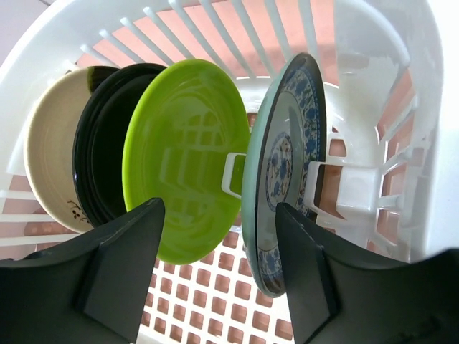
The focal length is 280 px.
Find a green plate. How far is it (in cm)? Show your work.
Location: (188, 121)
Edges: (170, 262), (198, 59)
Size in pixels = √((198 − 170)² + (262 − 59)²) = 205 px
True size ≈ 14.0 cm
Depth = focal length × true size ÷ size in pixels = 280 × 14.0 ÷ 205 = 19.1 cm
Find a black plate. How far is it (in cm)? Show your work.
Location: (107, 112)
Edges: (88, 218), (129, 66)
Size in pixels = √((129 − 88)² + (218 − 66)²) = 157 px
True size ≈ 10.9 cm
Depth = focal length × true size ÷ size in pixels = 280 × 10.9 ÷ 157 = 19.4 cm
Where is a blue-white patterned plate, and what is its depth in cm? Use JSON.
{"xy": [289, 132], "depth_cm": 17.9}
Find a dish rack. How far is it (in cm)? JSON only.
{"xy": [384, 55], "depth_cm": 14.6}
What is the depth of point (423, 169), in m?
0.10
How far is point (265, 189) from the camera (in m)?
0.14
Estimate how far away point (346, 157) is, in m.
0.25
